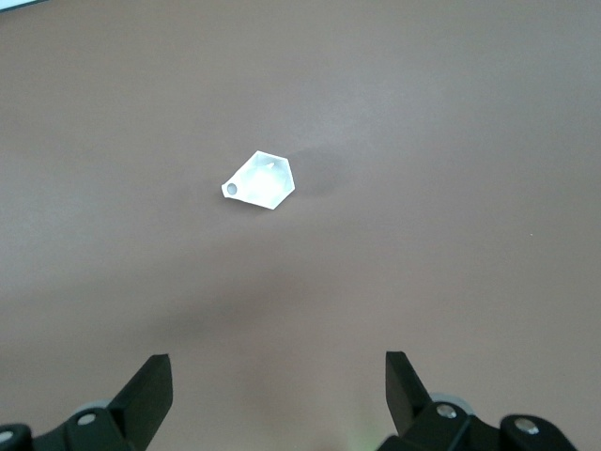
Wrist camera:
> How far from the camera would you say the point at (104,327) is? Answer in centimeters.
Approximately 66.8 cm
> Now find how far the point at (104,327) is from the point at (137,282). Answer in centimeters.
Approximately 11.0 cm
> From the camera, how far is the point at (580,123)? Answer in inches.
Approximately 24.3 in
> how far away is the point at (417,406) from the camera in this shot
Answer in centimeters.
Approximately 11.4 cm
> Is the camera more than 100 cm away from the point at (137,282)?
No
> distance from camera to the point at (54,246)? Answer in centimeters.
Approximately 64.4 cm
